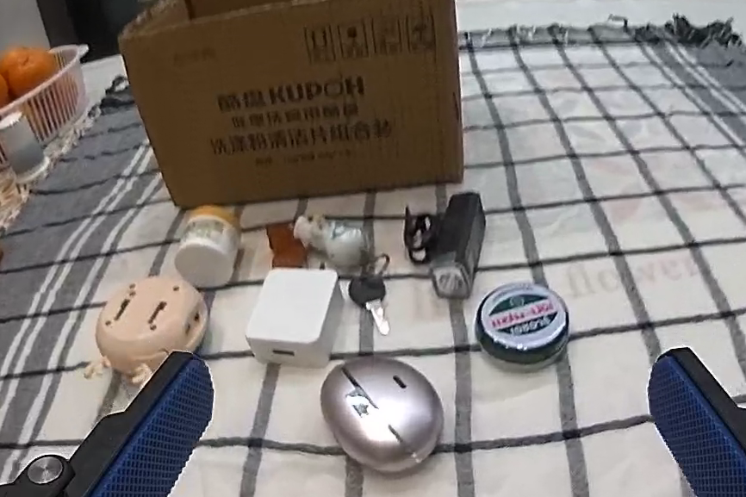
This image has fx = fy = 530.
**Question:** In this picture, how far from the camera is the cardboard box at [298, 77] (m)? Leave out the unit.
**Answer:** 0.328

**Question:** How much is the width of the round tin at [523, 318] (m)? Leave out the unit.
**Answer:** 0.048

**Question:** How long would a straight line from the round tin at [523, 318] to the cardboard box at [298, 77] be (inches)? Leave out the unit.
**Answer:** 8.0

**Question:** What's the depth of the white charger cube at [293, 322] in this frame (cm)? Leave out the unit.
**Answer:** 26.9

